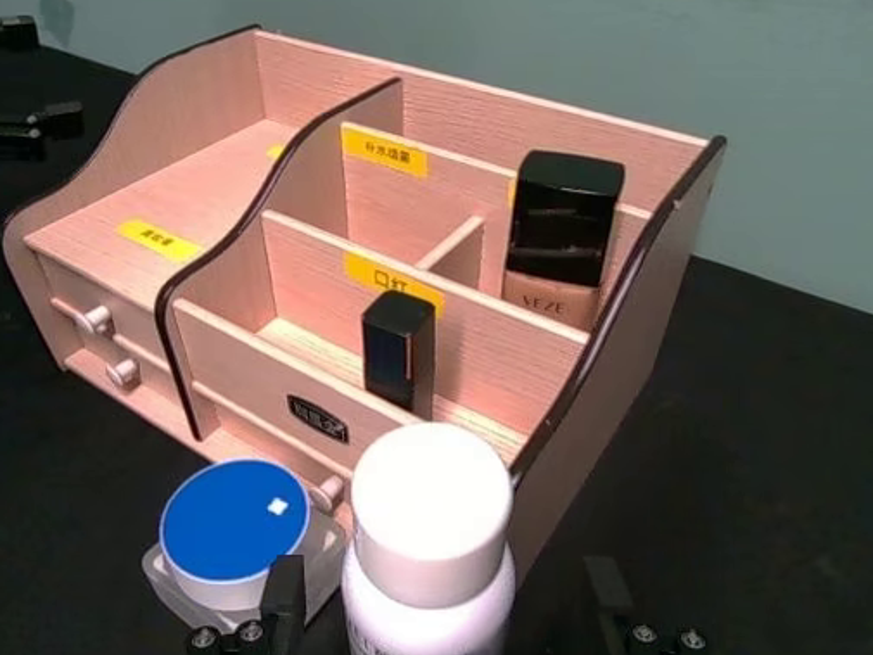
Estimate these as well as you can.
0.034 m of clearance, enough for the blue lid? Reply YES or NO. NO
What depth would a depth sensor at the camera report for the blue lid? 0.245 m
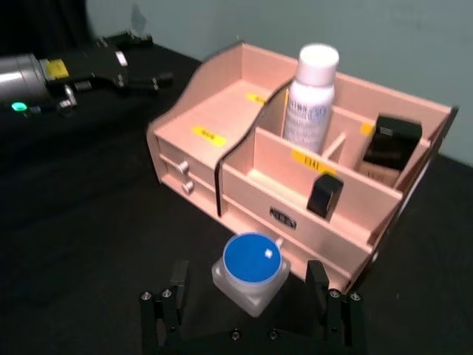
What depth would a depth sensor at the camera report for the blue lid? 0.267 m
